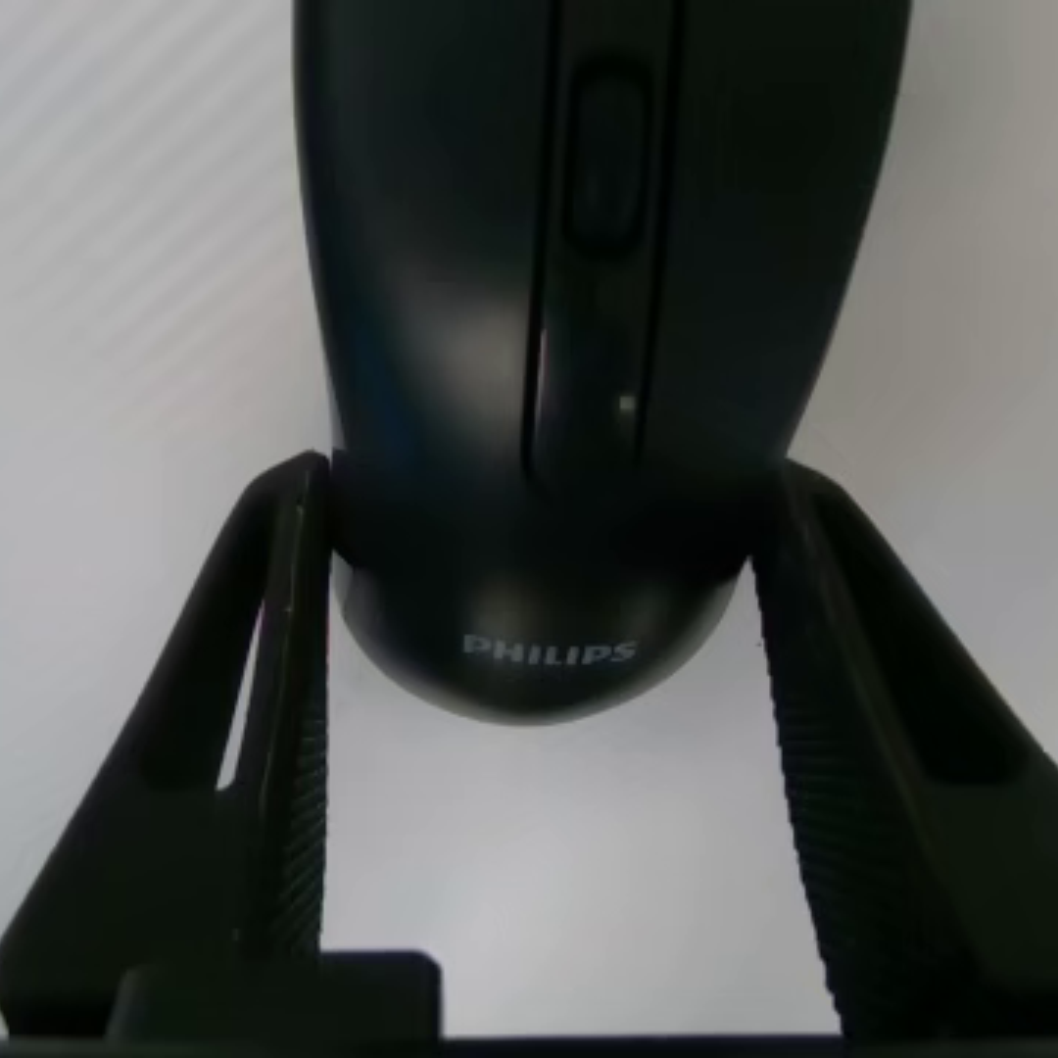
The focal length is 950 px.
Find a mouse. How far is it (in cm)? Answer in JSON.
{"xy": [586, 163], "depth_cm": 8.6}
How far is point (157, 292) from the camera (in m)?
0.15
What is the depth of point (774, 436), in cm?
10.4
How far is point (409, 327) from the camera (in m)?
0.09
